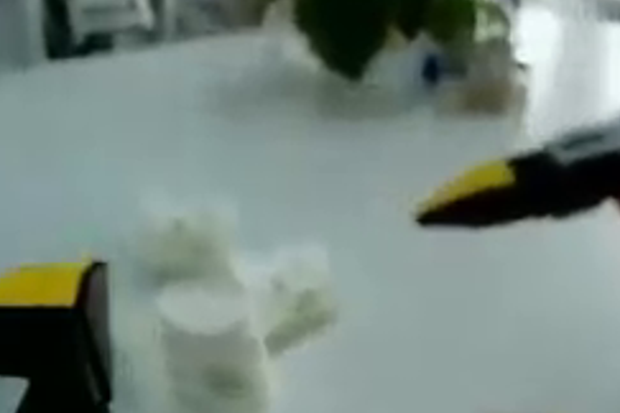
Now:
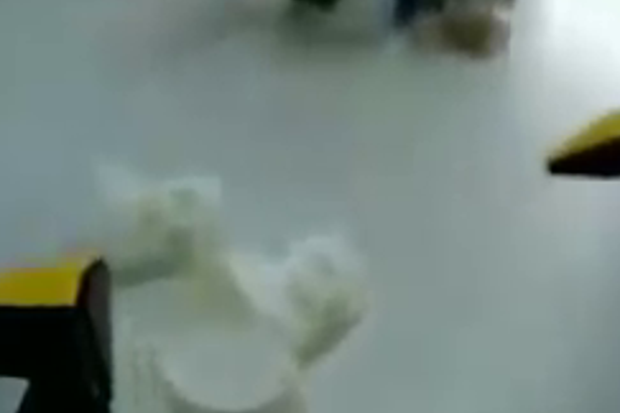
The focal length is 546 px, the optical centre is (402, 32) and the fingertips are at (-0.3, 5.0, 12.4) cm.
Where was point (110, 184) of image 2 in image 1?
[147, 216]
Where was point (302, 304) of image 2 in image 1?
[279, 292]
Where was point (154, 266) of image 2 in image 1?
[174, 271]
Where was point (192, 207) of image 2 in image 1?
[212, 223]
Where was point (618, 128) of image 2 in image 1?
[484, 180]
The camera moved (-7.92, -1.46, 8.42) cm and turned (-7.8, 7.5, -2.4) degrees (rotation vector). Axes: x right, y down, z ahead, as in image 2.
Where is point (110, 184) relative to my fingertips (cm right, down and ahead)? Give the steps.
In image 1: (147, 216)
Lens distortion: large, but it has little effect on this depth
With the camera's turn undone = (147, 216) rotated by (7.8, -7.5, 2.4) degrees = (59, 134)
Shift in x = 59 - 110 = -51 px
Pixels from centre = 59 - 402 = -343 px
Depth = (focal length * move right - pixels from centre * move ahead) / shift = (546 * (-7.92) - (-343) * 8.42) / (-51) = (-4324.32 - (-2888.06)) / (-51) = -1436.26 / (-51) = 28.2 cm
Right of the camera ~ -17.4 cm
Down from the camera ~ 9.1 cm
From the fingertips = (right, down, depth) - fingertips = (-17.4, 9.1, 28.2) - (-0.3, 5.0, 12.4) = (-17.1, 4.1, 15.8) cm
Is that point where the fingertips would close? no
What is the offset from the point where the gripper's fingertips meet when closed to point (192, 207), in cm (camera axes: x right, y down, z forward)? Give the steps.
In image 1: (212, 223)
Lens distortion: too large to triangulate
Depth by eye ~ 30.1 cm
Right of the camera ~ -12.8 cm
Down from the camera ~ 10.6 cm
From the fingertips = (right, down, depth) - fingertips = (-12.8, 10.6, 30.1) - (-0.3, 5.0, 12.4) = (-12.5, 5.6, 17.7) cm
Is that point where the fingertips would close? no
